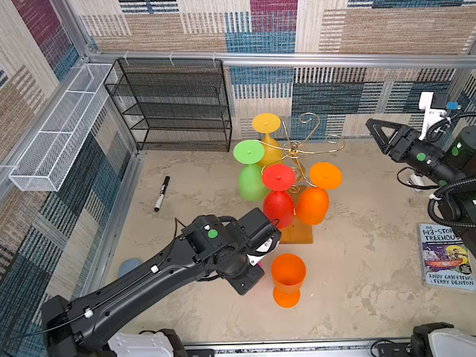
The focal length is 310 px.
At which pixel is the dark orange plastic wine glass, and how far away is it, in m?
(288, 272), 0.796 m
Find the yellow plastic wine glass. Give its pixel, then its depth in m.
(267, 123), 0.802 m
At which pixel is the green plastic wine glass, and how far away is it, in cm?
(248, 152), 74.2 cm
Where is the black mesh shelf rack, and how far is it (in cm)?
(151, 95), 109.1 cm
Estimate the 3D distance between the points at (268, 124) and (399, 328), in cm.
63.5
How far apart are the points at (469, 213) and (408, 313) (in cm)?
46.6
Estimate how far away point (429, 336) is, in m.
0.65
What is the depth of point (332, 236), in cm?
97.1
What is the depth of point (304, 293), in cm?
86.3
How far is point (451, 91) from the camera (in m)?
1.07
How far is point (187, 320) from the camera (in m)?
0.82
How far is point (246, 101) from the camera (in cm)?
113.1
